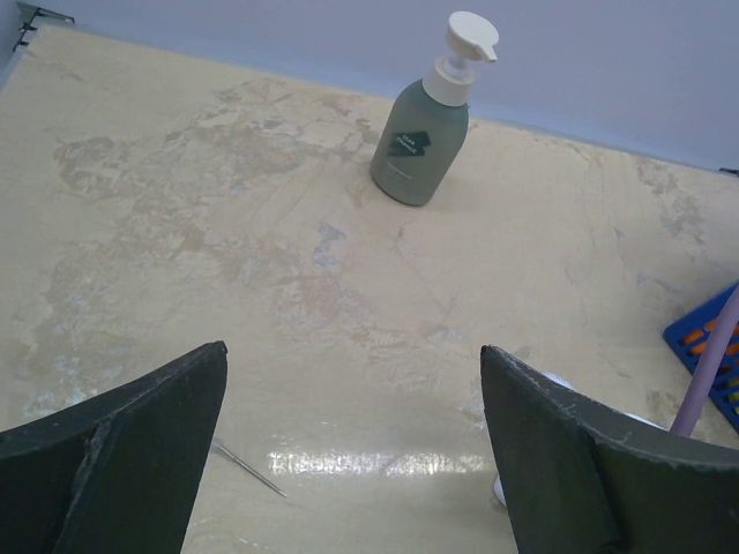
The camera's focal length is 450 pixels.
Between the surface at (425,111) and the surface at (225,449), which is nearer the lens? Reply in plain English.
Looking at the surface at (225,449) and the surface at (425,111), what sits nearer the lens is the surface at (225,449).
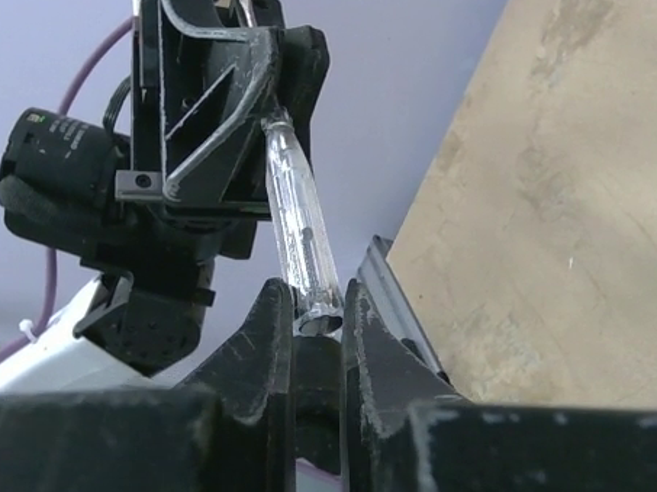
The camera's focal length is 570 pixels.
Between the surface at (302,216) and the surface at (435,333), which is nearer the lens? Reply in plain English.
Looking at the surface at (435,333) and the surface at (302,216), what sits nearer the lens is the surface at (302,216).
